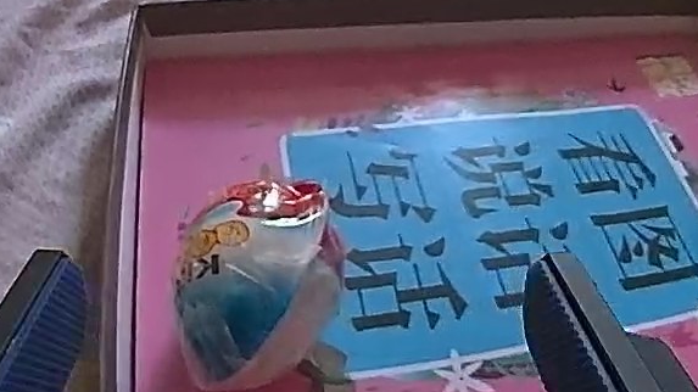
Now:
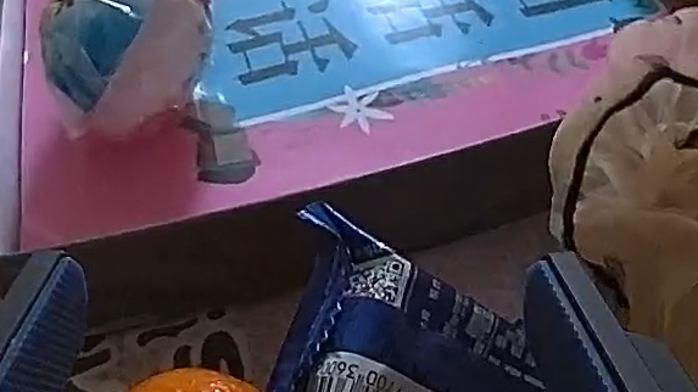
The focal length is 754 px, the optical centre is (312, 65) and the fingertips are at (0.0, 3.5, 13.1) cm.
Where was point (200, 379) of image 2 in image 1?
out of view
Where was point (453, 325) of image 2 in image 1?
out of view
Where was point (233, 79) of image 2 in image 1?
[347, 323]
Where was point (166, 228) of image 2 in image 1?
out of view
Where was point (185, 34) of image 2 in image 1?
[324, 311]
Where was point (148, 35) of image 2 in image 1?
[289, 318]
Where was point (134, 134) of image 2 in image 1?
[255, 388]
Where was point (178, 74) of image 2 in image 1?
[306, 341]
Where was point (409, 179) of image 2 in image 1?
out of view
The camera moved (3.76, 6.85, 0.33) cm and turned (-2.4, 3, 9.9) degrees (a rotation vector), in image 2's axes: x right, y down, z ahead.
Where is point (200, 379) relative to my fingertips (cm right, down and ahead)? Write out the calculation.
Same point in image 1: out of view, so can't triangulate
Estimated depth ≈ 13.9 cm
Right of the camera ≈ -2.2 cm
Down from the camera ≈ 6.2 cm
Offset = (right, down, depth) - fingertips = (-2.2, 6.2, 13.9) - (0.0, 3.5, 13.1) = (-2.2, 2.7, 0.8) cm
Would closing now pinch that exact spot? no
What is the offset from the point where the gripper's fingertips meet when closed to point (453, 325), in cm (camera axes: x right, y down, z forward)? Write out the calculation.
Same point in image 1: out of view, so can't triangulate
Estimated depth ≈ 13.3 cm
Right of the camera ≈ 2.6 cm
Down from the camera ≈ 4.9 cm
Offset = (right, down, depth) - fingertips = (2.6, 4.9, 13.3) - (0.0, 3.5, 13.1) = (2.6, 1.4, 0.2) cm
Would closing now pinch that exact spot? maybe
